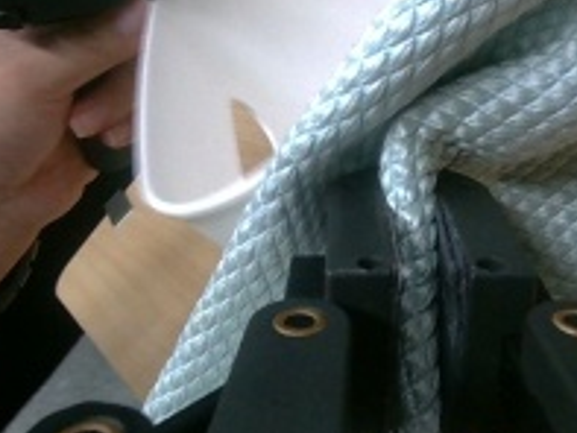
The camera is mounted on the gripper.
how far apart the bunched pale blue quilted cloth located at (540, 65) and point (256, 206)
4.8 centimetres.
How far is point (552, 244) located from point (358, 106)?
4.0 centimetres.
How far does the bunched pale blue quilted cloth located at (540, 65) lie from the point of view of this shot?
9.2 centimetres.
